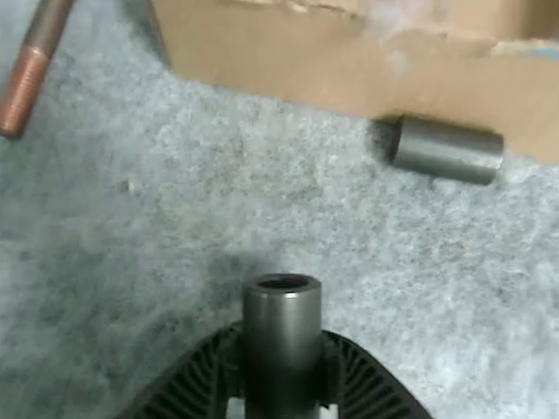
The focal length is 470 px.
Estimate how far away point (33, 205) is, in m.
0.152
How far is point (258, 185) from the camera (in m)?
0.162
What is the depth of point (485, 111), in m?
0.156
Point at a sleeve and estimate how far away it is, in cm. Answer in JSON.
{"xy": [283, 312], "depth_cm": 10.6}
